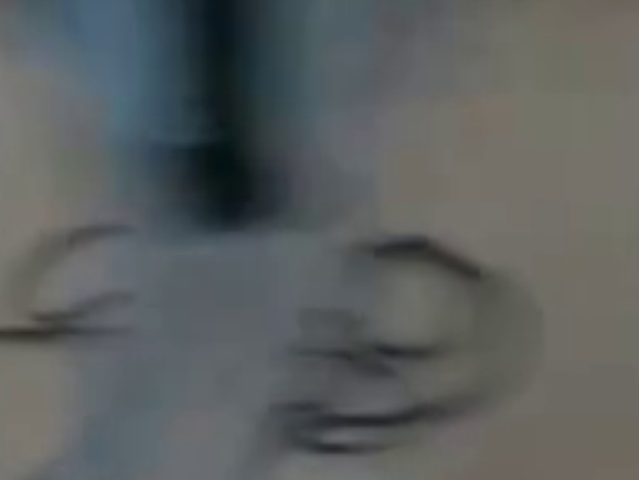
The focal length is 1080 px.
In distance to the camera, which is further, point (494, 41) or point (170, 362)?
point (494, 41)

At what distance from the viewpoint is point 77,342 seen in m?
0.34

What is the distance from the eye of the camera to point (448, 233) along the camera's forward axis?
0.33 meters

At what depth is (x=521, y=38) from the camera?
0.36 metres

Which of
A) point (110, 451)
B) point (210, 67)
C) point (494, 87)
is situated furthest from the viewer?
point (494, 87)

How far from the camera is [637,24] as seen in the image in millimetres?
346

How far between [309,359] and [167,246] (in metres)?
0.07

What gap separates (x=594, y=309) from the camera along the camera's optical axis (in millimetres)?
303

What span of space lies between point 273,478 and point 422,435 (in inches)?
1.69

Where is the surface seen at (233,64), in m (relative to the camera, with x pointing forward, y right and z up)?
(0.093, -0.008, 0.015)

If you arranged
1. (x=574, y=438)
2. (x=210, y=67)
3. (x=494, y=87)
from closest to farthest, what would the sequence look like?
(x=210, y=67), (x=574, y=438), (x=494, y=87)

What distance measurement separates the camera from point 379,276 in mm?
326

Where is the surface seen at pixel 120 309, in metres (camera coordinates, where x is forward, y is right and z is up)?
(0.346, -0.065, -0.022)

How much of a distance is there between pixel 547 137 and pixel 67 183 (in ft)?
0.53

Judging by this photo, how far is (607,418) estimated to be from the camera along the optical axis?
0.943 feet

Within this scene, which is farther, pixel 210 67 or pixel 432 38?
pixel 432 38

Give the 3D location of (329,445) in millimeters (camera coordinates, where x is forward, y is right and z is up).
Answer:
(303, 2, -58)

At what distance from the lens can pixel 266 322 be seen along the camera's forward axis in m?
0.33

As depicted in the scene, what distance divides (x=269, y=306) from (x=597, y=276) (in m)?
0.09

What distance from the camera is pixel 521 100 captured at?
344 millimetres

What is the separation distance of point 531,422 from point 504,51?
0.401ft

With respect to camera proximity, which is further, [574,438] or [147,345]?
[147,345]

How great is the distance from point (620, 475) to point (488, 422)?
3.5cm
